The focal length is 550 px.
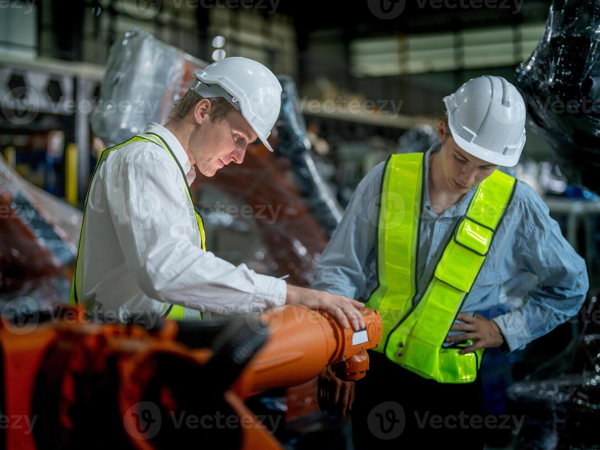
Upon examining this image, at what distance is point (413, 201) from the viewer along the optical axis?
77.7 inches

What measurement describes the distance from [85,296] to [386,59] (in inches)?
742

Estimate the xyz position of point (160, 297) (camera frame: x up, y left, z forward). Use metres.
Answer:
(-0.18, 0.34, 1.35)

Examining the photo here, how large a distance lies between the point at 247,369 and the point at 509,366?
2.40 metres

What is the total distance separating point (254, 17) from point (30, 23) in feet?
30.8

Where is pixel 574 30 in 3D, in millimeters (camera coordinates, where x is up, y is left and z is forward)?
(750, -1061, 2144)

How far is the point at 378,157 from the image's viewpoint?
37.9 ft

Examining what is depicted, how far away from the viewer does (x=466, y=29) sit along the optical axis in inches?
726

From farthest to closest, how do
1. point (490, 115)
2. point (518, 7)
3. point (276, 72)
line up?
1. point (518, 7)
2. point (276, 72)
3. point (490, 115)

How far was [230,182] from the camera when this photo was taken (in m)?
3.98

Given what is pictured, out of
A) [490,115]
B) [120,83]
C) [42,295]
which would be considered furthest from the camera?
[42,295]

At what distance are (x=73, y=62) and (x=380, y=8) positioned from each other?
521 inches

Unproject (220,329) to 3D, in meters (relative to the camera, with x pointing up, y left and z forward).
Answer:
(-0.25, 0.19, 1.32)

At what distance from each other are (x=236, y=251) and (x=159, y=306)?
619cm

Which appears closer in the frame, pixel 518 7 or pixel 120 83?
pixel 120 83

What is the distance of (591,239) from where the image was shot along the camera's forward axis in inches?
237

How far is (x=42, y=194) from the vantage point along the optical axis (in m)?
4.51

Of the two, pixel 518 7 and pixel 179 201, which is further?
pixel 518 7

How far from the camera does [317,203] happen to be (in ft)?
12.9

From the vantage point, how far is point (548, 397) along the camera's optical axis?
2.56 m

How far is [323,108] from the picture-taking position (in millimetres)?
10449

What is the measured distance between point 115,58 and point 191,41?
34.4 ft

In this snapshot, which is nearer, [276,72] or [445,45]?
[276,72]
